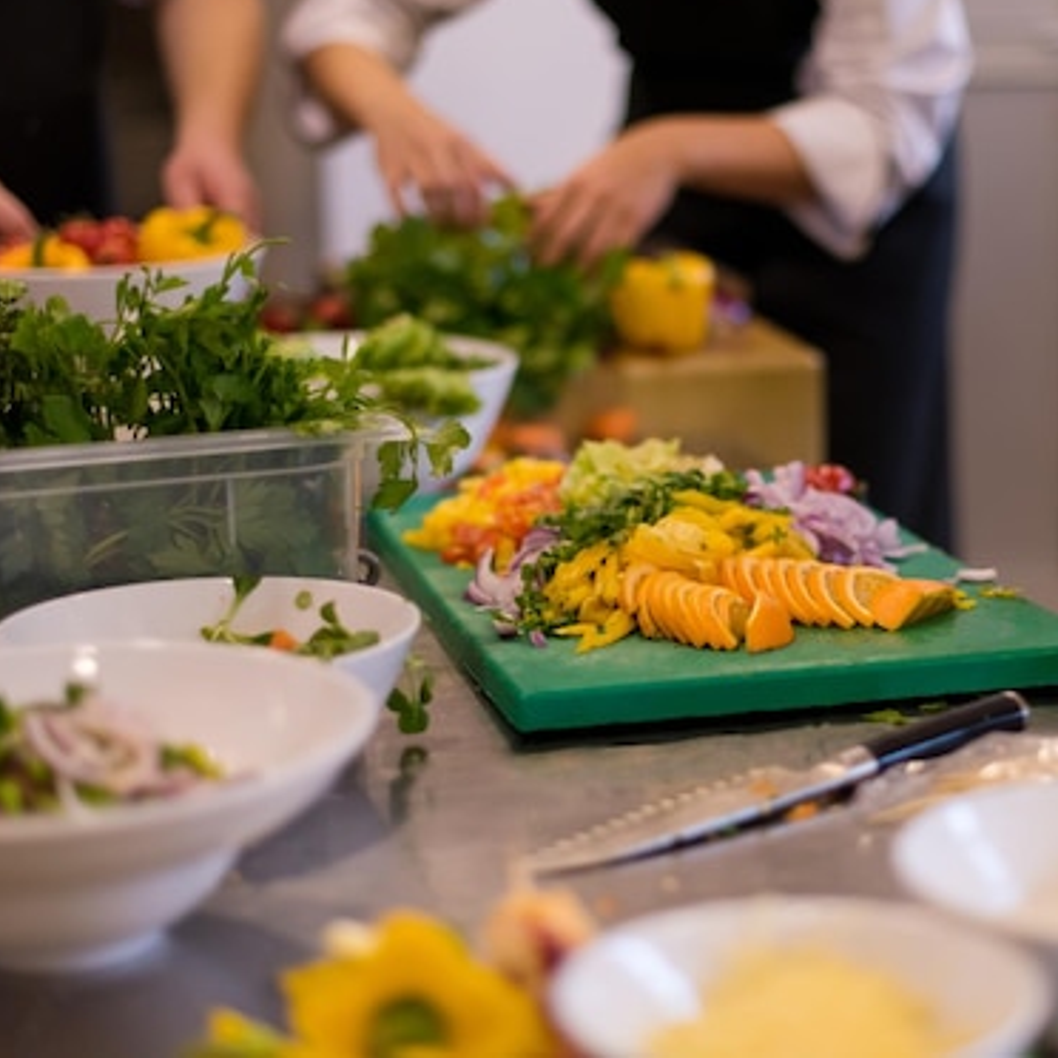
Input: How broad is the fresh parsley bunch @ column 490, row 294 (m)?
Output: 0.20
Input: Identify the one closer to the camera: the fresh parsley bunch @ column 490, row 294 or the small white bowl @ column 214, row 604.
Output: small white bowl
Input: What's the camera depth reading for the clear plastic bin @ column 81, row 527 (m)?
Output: 1.72
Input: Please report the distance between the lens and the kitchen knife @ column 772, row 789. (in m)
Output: 1.56
